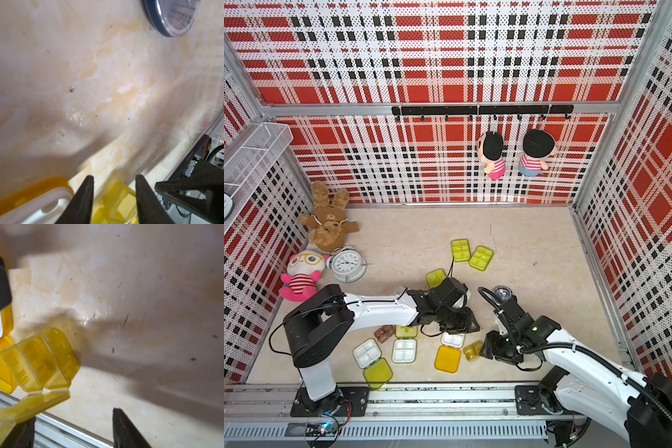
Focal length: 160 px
Between the spot at pixel column 186, row 225 and the spot at pixel column 214, row 415, what's closest to the camera? Reply in plain English. -> The spot at pixel column 186, row 225 is in front.
Camera distance of the spot at pixel column 177, row 322 (millimetres)? A rough figure will do. Reply in plain English. -> Close to 89 mm.
Measure the straight-line distance from the small amber pillbox at column 40, row 357 to the spot at pixel column 177, row 322. Report lengths in millimetres. A rough figure will do. Reply in plain English. -> Looks like 86 mm.
In this picture, how far from the camera is the small amber pillbox at column 40, row 357 (millimetres)? A rough figure will do. Reply in plain English. -> The depth is 104 mm.
I want to know how far the spot at pixel column 186, row 401 is from the camera. Report lengths in millimetres. A rough figure will do. Reply in plain English. -> Roughly 106 mm.
What's the z-distance of the spot at pixel column 196, row 386 from the camera (millimetres)? A rough figure will do. Reply in plain English. -> Estimated at 100 mm.
I'd like the distance from the camera to the spot at pixel column 22, row 264. Report lengths in millimetres. A rough figure will do. Reply in plain English. -> Depth: 95 mm.
